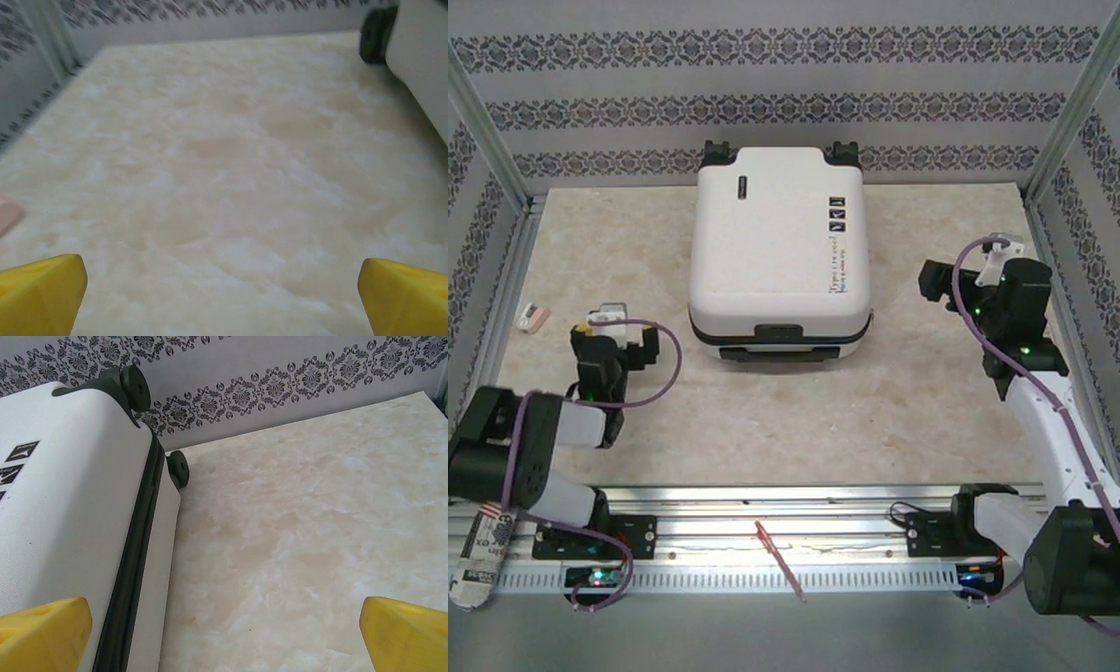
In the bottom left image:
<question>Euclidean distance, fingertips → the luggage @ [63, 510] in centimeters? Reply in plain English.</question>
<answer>My estimate: 16.4 cm.</answer>
